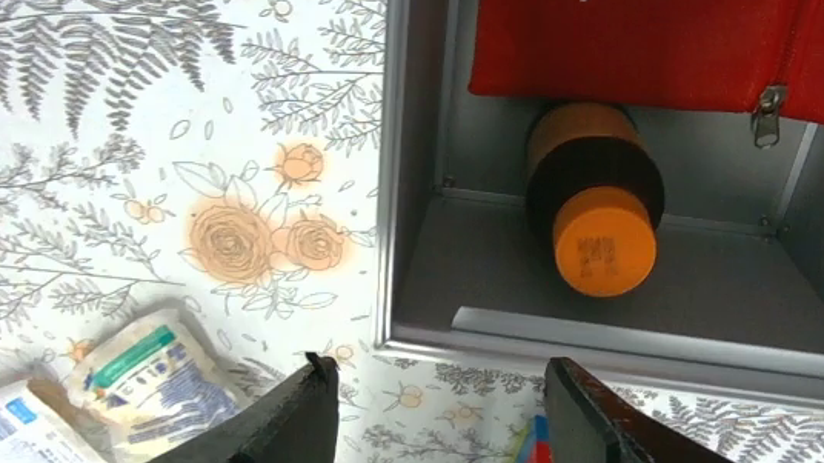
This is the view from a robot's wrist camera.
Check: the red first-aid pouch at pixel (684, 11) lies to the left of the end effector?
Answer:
no
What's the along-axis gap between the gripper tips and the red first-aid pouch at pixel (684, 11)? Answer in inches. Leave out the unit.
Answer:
5.4
